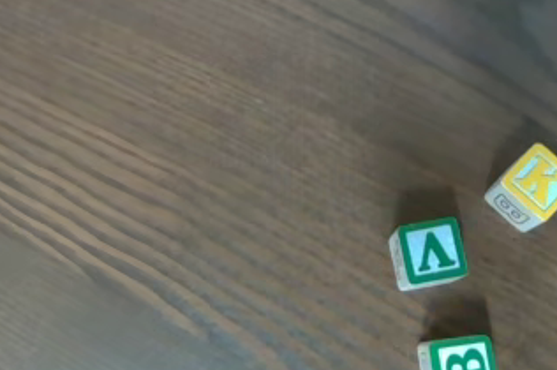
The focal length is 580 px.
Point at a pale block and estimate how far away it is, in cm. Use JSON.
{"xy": [425, 244], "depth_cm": 28.5}
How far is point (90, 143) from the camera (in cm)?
33.6
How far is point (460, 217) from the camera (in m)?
0.32
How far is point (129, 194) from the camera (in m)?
0.33
